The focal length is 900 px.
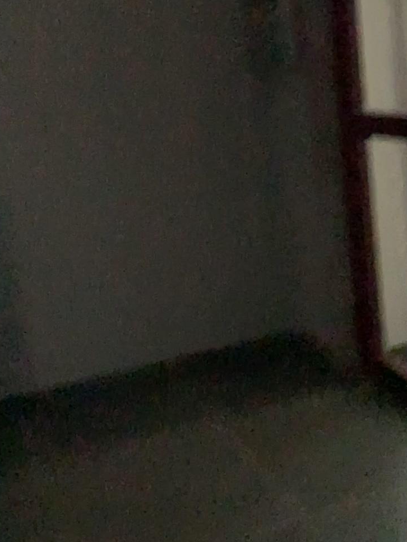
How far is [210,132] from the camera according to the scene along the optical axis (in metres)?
3.89

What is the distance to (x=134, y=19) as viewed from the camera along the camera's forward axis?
3.68m

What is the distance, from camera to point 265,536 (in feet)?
8.72

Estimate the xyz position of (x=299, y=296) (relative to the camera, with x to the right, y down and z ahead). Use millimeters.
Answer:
(429, 114, 4031)

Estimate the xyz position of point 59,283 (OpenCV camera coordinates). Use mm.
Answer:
(-606, 53, 3807)

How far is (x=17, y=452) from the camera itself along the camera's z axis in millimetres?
3427

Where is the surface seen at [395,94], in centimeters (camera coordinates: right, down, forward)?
(82, -75, 377)

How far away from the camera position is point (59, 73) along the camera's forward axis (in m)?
3.62

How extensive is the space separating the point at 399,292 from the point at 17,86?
6.05ft

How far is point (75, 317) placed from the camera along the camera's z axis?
3859 mm

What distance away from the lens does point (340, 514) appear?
271 centimetres

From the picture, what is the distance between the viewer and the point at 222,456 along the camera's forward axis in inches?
127

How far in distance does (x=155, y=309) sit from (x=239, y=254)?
1.49ft

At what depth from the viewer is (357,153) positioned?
138 inches
